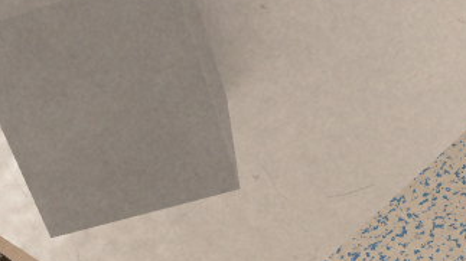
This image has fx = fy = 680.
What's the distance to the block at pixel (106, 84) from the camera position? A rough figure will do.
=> Roughly 0.18 m.
